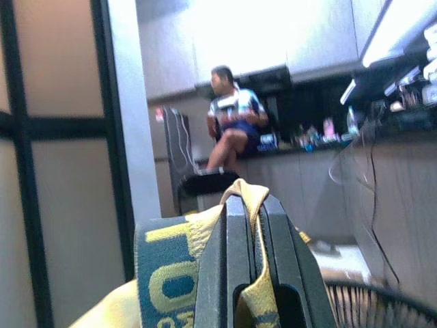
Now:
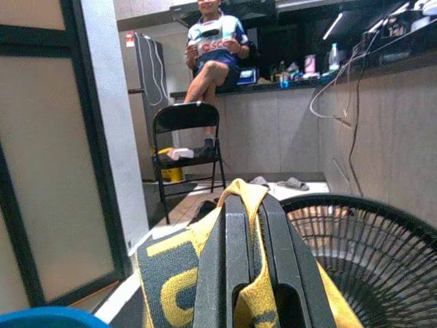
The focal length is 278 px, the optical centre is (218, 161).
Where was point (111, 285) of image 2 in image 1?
out of view
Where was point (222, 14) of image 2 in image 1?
[238, 89]
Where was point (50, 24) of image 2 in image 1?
[92, 112]
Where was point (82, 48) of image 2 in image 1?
[116, 130]
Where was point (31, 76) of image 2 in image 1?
[72, 156]
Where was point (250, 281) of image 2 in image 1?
on the gripper
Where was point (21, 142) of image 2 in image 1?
[57, 215]
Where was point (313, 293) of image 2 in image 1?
on the gripper
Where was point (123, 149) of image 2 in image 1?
[148, 218]
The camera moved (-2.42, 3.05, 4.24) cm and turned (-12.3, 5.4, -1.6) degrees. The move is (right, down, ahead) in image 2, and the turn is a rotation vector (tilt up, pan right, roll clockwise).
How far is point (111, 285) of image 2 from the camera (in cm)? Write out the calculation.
Same point in image 1: out of view, so can't triangulate
Estimated depth ≈ 113.4 cm
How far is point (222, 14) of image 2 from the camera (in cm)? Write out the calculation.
Same point in image 1: (238, 89)
Lens distortion: small
Without the rotation = (238, 89) rotated by (12.3, -5.4, 1.6) degrees = (215, 21)
Disparity in x = 215 − 222 = -7 px, too small to triangulate
Estimated depth ≈ 193.7 cm
